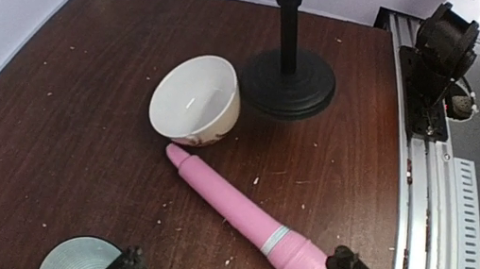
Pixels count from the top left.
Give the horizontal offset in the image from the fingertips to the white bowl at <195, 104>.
For the white bowl at <195, 104>: 5.4cm left.
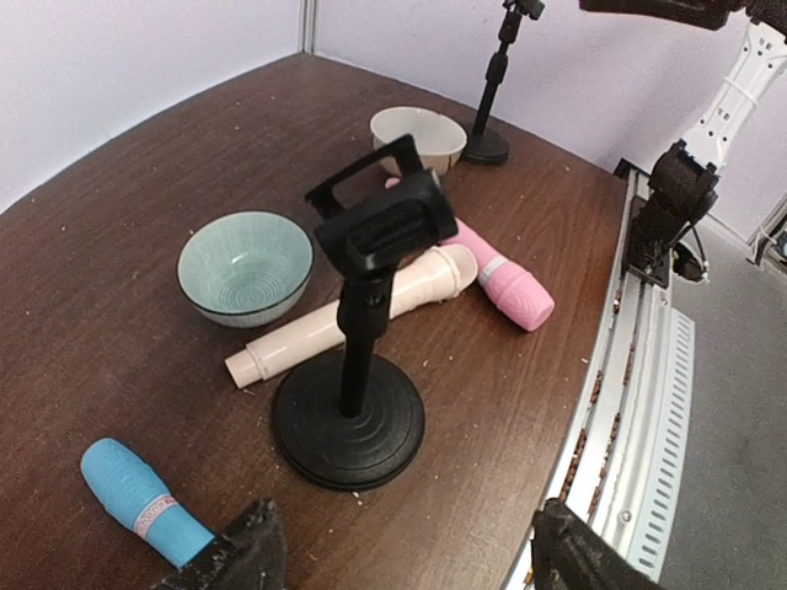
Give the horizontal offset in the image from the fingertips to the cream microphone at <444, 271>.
For the cream microphone at <444, 271>: 3.1cm right.
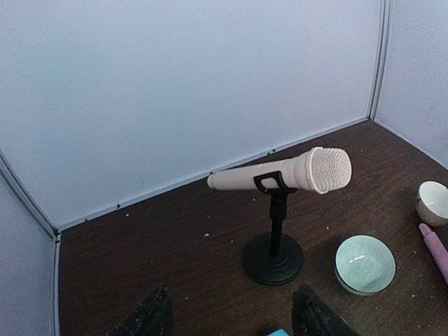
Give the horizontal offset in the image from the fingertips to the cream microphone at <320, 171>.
For the cream microphone at <320, 171>: 8.9cm right.
